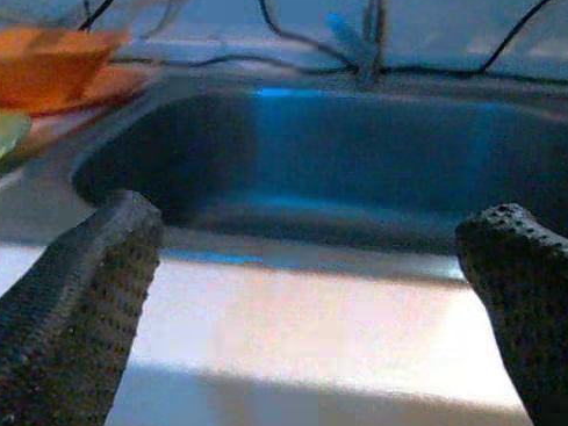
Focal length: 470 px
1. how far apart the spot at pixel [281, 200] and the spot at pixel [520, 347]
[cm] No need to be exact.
About 54 cm
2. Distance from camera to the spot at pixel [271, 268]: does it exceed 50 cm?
No
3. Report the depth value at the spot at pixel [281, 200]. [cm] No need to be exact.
About 62 cm
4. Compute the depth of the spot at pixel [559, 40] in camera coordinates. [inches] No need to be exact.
About 23 in
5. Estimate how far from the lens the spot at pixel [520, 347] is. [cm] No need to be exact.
About 8 cm
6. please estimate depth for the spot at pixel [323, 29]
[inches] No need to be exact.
About 23 in
